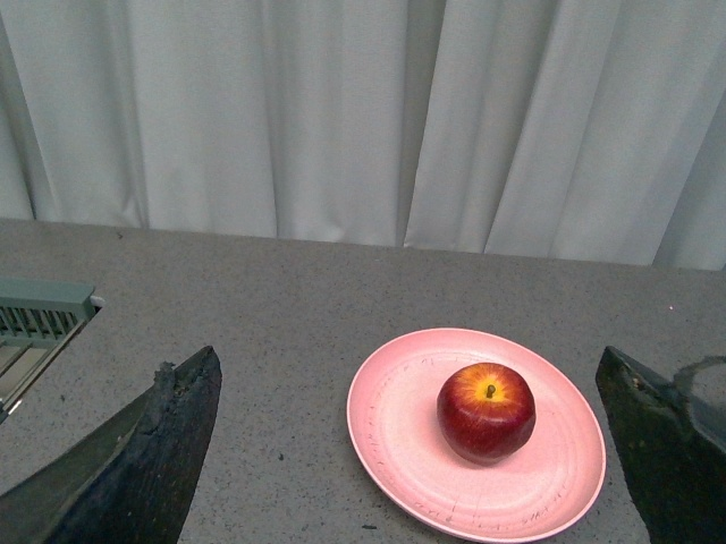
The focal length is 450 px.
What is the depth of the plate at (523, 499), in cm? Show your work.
True size ≈ 22.3 cm
Opposite edges: (355, 375), (596, 495)
Size in the image = √((596 − 355)² + (495 − 375)²) = 269 px
Distance from the camera = focal length × true size ÷ size in the image = 450 × 22.3 ÷ 269 = 37.3 cm
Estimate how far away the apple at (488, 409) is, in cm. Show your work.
True size ≈ 8.0 cm
Opposite edges: (442, 433), (529, 390)
Size in the image = √((529 − 442)² + (433 − 390)²) = 97 px
Distance from the camera = focal length × true size ÷ size in the image = 450 × 8.0 ÷ 97 = 37.1 cm
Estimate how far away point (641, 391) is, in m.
0.085
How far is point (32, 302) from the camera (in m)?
0.567
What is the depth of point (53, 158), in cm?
66.7
